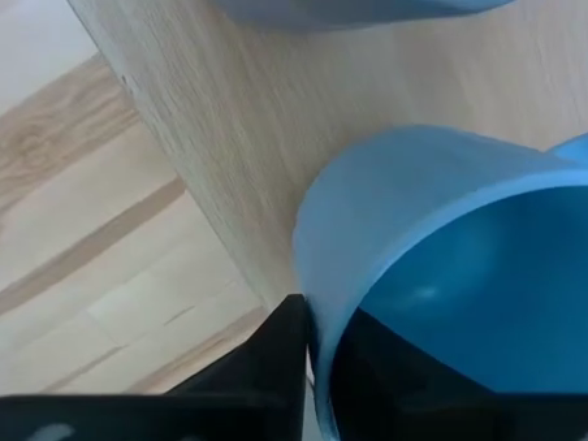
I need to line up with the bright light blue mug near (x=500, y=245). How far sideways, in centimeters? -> 6.9 centimeters to the right.
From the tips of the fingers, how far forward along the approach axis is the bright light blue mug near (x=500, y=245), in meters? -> 0.041 meters.
